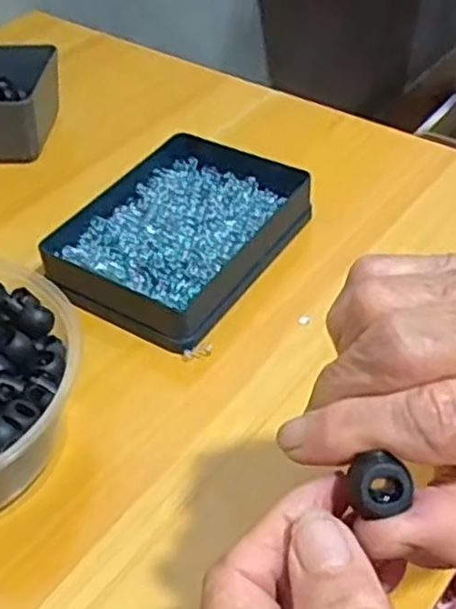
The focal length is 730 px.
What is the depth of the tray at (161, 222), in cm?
45.2
